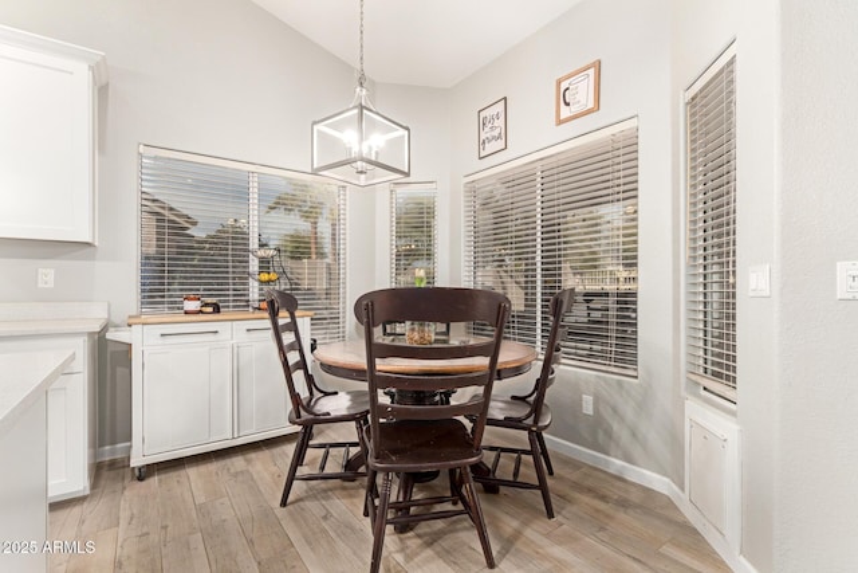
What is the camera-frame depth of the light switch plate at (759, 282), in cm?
153.8
